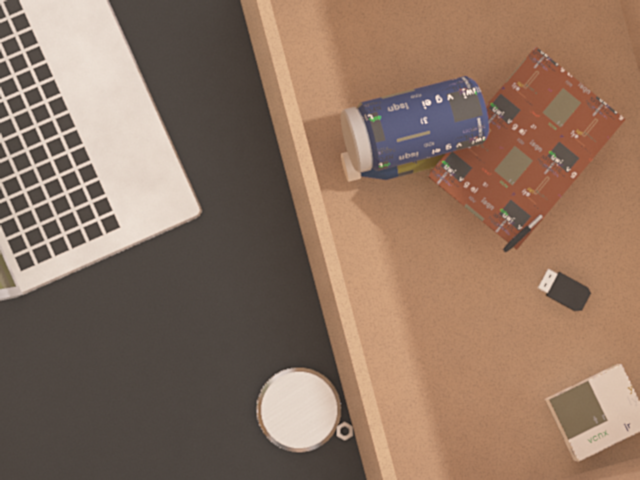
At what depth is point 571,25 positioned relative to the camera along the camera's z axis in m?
1.952

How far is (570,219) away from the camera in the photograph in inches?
76.28

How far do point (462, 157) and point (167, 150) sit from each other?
304 mm

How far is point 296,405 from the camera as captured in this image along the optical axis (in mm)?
1876

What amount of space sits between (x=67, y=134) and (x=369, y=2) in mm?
344

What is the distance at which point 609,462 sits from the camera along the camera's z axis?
1922 mm

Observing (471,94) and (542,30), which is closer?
(471,94)

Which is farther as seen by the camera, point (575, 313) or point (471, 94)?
point (575, 313)

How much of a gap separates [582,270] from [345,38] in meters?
0.347

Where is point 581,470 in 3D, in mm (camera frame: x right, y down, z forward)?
(271, 239, 1920)

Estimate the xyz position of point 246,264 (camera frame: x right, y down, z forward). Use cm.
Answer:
(-7.6, 2.5, 191.8)

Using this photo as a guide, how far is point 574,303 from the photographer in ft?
6.305

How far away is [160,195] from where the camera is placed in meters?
1.906

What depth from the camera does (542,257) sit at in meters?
1.933

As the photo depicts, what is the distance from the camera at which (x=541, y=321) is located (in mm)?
1928

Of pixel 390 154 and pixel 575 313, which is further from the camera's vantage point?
pixel 575 313

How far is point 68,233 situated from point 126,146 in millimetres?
108
